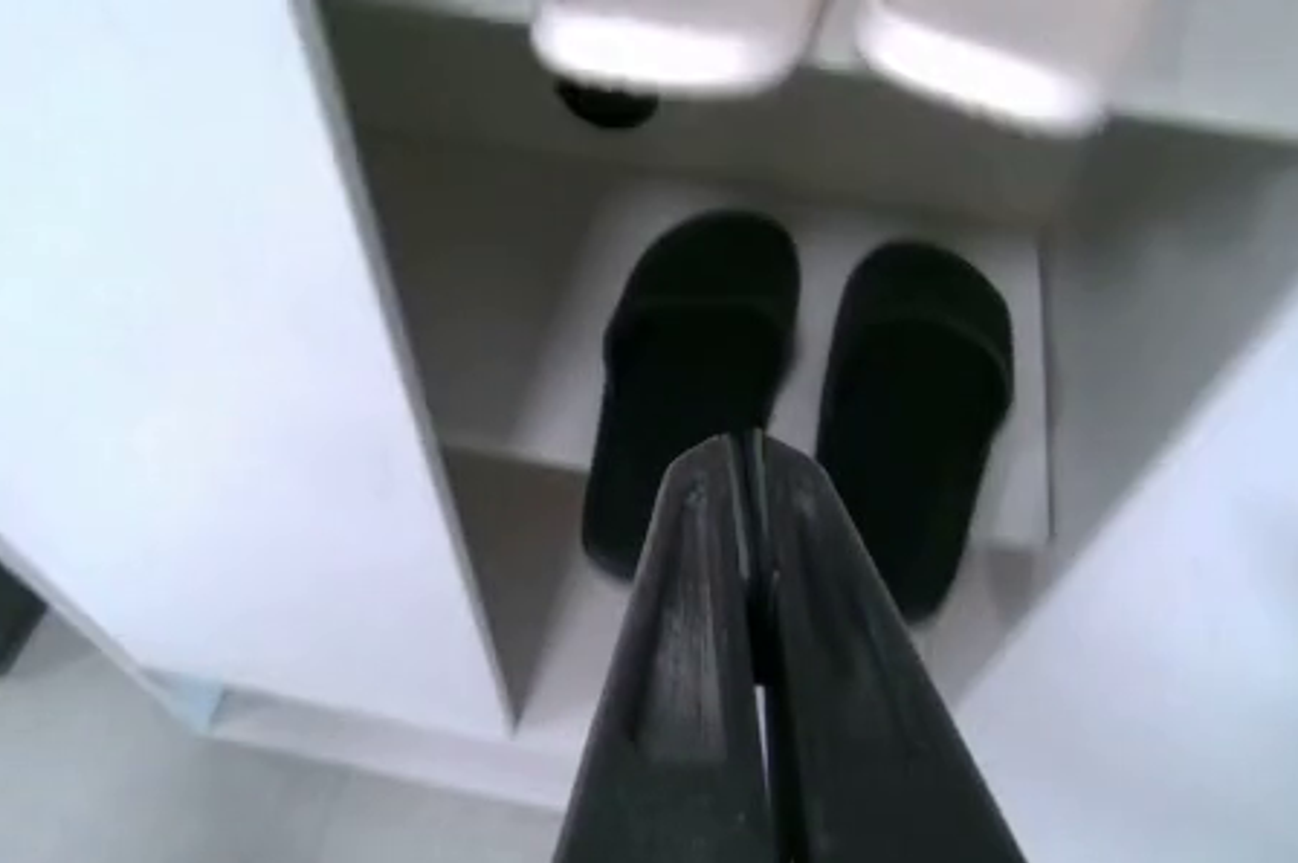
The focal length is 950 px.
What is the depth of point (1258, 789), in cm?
68.3
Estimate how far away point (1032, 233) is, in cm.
52.5
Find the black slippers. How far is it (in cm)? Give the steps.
Location: (696, 346)
Edge pixels: (604, 384), (771, 405)
Size in the image = √((771 - 604)² + (405 - 384)²) = 168 px
True size ≈ 8.2 cm
Depth = focal length · true size / size in the image = 950 · 8.2 / 168 = 46.4 cm
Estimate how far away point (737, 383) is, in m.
0.464
